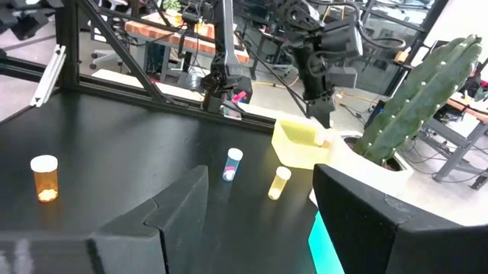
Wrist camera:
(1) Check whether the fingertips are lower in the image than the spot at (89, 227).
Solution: No.
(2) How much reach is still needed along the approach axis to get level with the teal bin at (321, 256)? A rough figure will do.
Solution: The teal bin at (321, 256) is 17 centimeters ahead.
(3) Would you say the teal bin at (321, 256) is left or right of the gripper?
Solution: Right for the teal bin at (321, 256).
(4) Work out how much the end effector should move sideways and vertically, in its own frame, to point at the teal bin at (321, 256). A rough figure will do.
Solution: The gripper should go 10 centimeters right and 23 centimeters down.
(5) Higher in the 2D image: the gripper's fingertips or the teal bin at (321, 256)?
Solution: In the 2D image, the gripper's fingertips appear higher than the teal bin at (321, 256).
